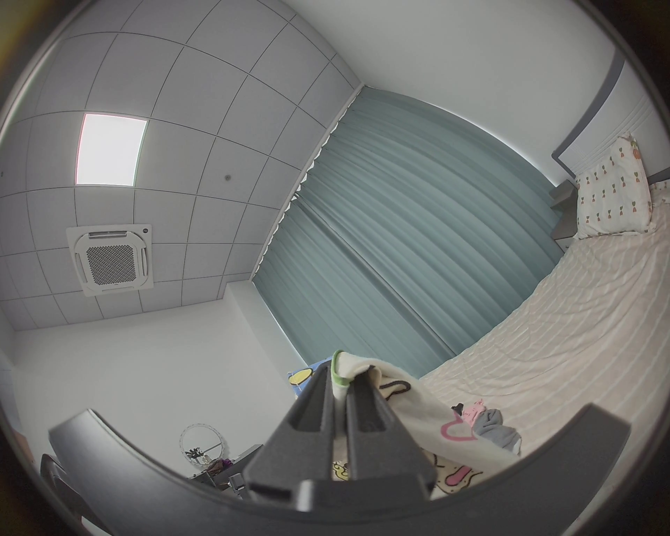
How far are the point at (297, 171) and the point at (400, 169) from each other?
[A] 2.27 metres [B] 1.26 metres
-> B
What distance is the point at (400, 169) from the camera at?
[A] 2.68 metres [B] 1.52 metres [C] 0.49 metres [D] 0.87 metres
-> B
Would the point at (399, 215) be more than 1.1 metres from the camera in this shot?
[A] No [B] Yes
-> B
